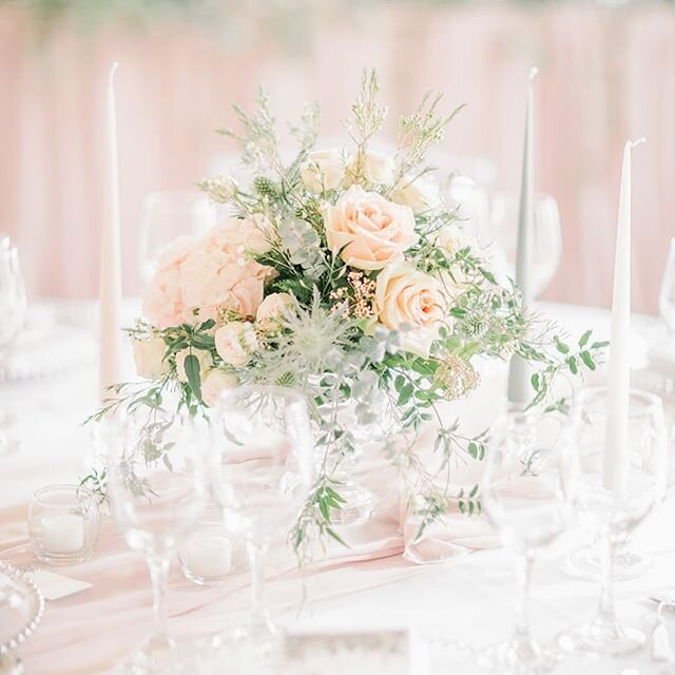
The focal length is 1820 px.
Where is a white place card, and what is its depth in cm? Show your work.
Location: (55, 583)
Opposite edges: (29, 575), (90, 587)
Apparent size = √((90 − 29)² + (587 − 575)²) = 62 px
Actual size ≈ 4.9 cm
Depth = focal length × actual size / apparent size = 1820 × 4.9 / 62 = 143.8 cm
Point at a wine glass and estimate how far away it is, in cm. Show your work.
Location: (262, 479)
Opposite edges: (259, 386), (264, 658)
Apparent size = √((264 − 259)² + (658 − 386)²) = 272 px
Actual size ≈ 20.0 cm
Depth = focal length × actual size / apparent size = 1820 × 20.0 / 272 = 133.8 cm
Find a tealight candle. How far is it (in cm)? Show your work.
Location: (209, 555)
Opposite edges: (187, 545), (231, 566)
Apparent size = √((231 − 187)² + (566 − 545)²) = 49 px
Actual size ≈ 3.9 cm
Depth = focal length × actual size / apparent size = 1820 × 3.9 / 49 = 144.9 cm
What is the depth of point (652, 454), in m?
1.392
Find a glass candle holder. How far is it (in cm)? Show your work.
Location: (213, 547)
Opposite edges: (195, 582), (231, 514)
Apparent size = √((231 − 195)² + (582 − 514)²) = 77 px
Actual size ≈ 6.2 cm
Depth = focal length × actual size / apparent size = 1820 × 6.2 / 77 = 146.5 cm
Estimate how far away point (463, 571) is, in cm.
147.9
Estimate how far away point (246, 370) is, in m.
1.482
